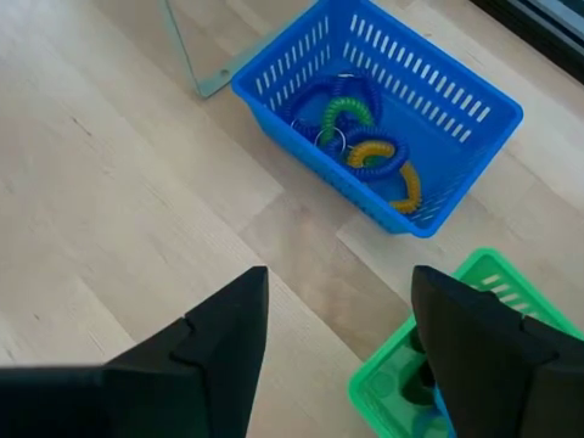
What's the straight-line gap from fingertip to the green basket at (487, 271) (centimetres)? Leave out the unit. 14.9
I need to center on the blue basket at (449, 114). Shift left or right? right
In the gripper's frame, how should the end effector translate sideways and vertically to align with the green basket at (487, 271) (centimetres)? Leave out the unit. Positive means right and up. [9.1, -5.3]
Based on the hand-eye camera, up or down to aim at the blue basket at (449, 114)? up
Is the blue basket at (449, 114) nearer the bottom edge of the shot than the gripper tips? no
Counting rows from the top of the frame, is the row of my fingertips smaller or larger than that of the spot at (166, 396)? smaller
